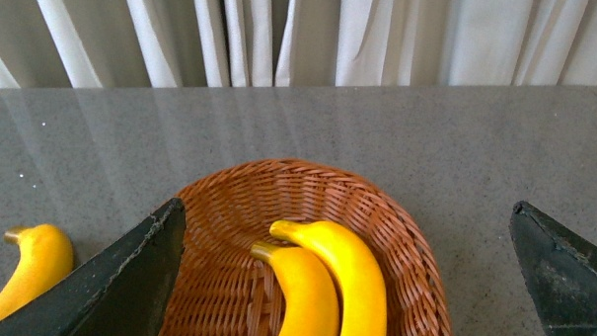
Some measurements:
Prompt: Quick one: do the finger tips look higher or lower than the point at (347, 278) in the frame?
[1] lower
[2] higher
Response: 2

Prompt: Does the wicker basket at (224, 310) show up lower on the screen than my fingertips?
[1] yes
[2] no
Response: 1

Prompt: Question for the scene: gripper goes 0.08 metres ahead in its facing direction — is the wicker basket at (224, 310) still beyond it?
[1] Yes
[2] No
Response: 1

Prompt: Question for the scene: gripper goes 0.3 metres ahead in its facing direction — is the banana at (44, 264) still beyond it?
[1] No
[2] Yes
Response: 1

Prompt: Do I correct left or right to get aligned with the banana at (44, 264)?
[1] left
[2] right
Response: 1

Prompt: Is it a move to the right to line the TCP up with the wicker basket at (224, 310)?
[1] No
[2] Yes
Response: 1

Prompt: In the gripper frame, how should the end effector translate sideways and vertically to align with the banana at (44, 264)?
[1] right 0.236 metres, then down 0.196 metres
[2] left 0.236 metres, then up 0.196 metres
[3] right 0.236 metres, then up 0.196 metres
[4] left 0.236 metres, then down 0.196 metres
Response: 4

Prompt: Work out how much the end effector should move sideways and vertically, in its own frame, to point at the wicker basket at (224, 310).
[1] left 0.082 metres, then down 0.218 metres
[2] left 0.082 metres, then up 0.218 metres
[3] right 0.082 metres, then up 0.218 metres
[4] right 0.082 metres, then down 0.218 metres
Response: 1

